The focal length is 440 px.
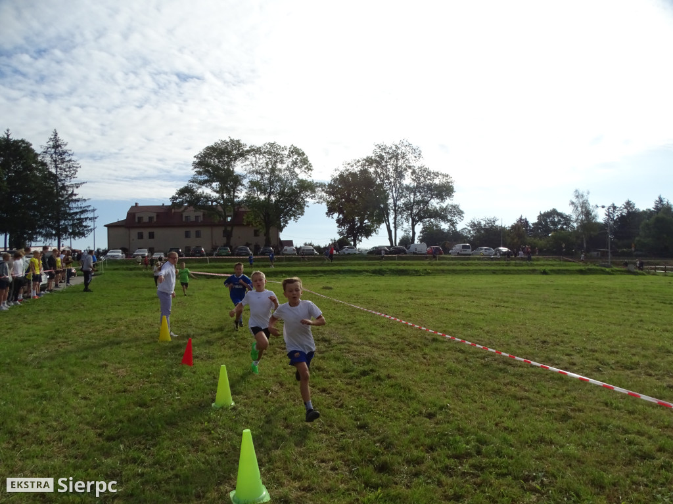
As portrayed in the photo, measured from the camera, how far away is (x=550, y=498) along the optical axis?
151 inches

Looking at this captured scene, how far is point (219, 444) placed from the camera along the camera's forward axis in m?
4.91

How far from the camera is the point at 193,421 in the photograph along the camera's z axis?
216 inches

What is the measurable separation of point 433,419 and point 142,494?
132 inches

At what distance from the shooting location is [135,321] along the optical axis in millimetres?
12266

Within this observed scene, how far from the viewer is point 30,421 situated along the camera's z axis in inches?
211

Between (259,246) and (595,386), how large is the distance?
6473 cm

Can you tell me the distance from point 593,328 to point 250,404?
9.35m

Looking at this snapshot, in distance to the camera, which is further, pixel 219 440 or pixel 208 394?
pixel 208 394

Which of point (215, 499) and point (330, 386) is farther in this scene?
point (330, 386)

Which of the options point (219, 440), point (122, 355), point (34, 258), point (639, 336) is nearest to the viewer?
point (219, 440)

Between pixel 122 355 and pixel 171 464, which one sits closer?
pixel 171 464

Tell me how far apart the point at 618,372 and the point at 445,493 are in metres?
5.26

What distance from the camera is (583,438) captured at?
490 centimetres

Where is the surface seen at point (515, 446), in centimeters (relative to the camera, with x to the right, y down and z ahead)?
(192, 209, 473)

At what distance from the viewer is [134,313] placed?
45.4 feet

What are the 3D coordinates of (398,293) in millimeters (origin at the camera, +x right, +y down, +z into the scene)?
(2885, 1908, 20484)

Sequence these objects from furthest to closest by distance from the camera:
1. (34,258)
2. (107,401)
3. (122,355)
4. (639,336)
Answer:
(34,258)
(639,336)
(122,355)
(107,401)

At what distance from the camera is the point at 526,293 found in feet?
66.0

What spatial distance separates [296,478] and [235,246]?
7019 cm

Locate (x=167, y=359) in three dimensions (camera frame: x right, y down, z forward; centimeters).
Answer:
(-318, 202, 829)

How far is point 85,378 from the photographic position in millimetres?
7082

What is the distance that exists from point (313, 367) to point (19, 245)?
6073 centimetres
